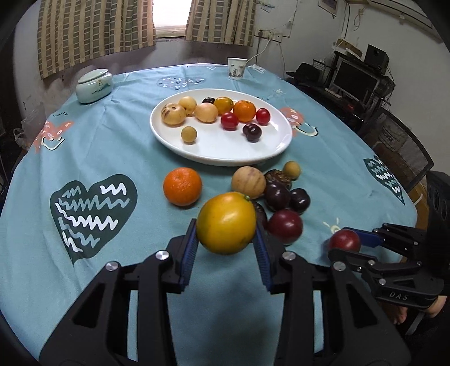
**Question:** If the pale green lidded jar were pushed to the right in the image, would it end up nearer the photo's centre?
**Answer:** yes

**Question:** If I put my fingers on the left side of the pale green lidded jar, from the camera's view, are they between the pale green lidded jar and the tan round fruit @ (248, 182)?
**Answer:** no

**Question:** With a depth crop keeping only points closer than some threshold, which of the paper cup or the yellow-orange citrus fruit @ (226, 222) could be kept while the other is removed?
**Answer:** the yellow-orange citrus fruit

**Question:** In a NumPy image array indexed as img[row, col] with row 0 at the top, is the row index of the pale green lidded jar smaller than that of the red plum?
**Answer:** yes

**Question:** Using a heat-style depth colormap where near is light and far is dark, would the yellow-orange citrus fruit @ (226, 222) or the paper cup be the darker patch? Answer the paper cup or the yellow-orange citrus fruit @ (226, 222).
**Answer:** the paper cup

